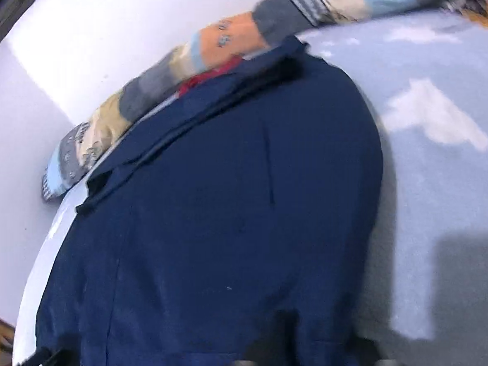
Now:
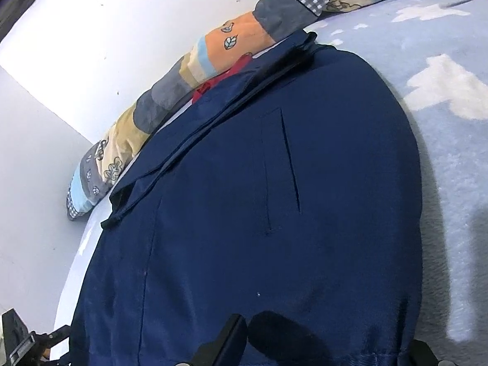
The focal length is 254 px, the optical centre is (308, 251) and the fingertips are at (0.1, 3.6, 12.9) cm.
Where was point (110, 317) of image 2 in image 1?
[80, 305]
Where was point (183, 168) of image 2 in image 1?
[163, 161]
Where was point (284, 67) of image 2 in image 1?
[274, 74]
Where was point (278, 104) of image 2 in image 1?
[262, 110]
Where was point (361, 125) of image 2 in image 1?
[339, 138]
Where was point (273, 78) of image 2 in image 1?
[259, 85]
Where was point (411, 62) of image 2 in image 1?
[394, 83]
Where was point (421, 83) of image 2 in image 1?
[400, 104]
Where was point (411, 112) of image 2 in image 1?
[385, 131]
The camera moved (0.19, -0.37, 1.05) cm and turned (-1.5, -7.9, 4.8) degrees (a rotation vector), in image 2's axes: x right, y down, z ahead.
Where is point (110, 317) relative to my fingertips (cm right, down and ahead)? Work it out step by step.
Same point in image 1: (80, 305)
Lens distortion: too large to triangulate
Depth by eye ≈ 22.5 cm
Right of the camera ≈ -23.4 cm
Down from the camera ≈ 7.9 cm
Offset = (right, down, depth) − fingertips = (-23.4, 7.9, 22.5) − (0.1, 3.6, 12.9) = (-23.5, 4.3, 9.6) cm
Between the fingers? no
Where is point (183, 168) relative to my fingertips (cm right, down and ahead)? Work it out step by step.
Same point in image 1: (163, 161)
Lens distortion: too large to triangulate
Depth by eye ≈ 24.5 cm
Right of the camera ≈ -13.8 cm
Down from the camera ≈ -9.1 cm
Offset = (right, down, depth) − fingertips = (-13.8, -9.1, 24.5) − (0.1, 3.6, 12.9) = (-13.9, -12.7, 11.6) cm
Between the fingers? no
